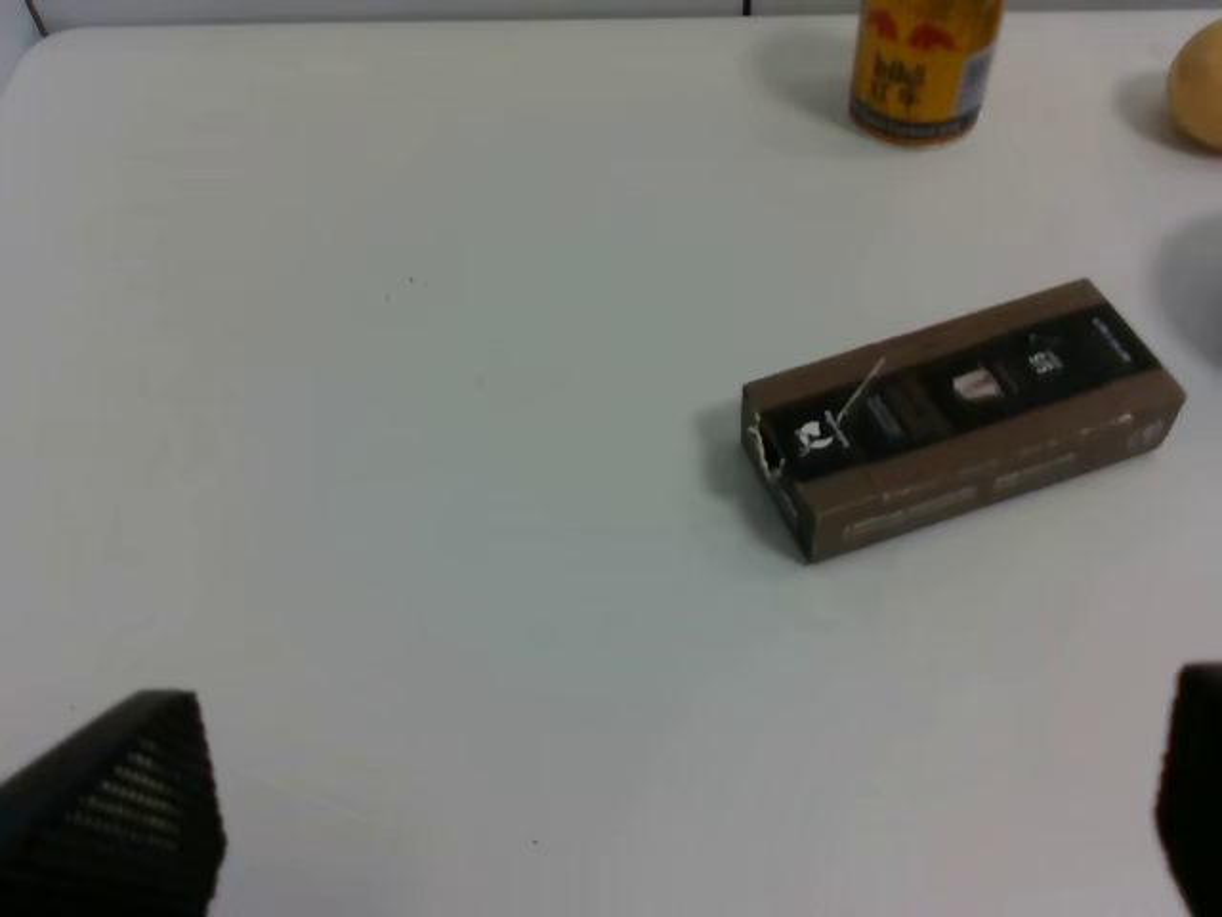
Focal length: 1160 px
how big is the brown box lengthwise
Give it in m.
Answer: 0.153 m
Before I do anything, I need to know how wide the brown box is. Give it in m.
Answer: 0.071 m
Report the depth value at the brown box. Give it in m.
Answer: 0.420 m
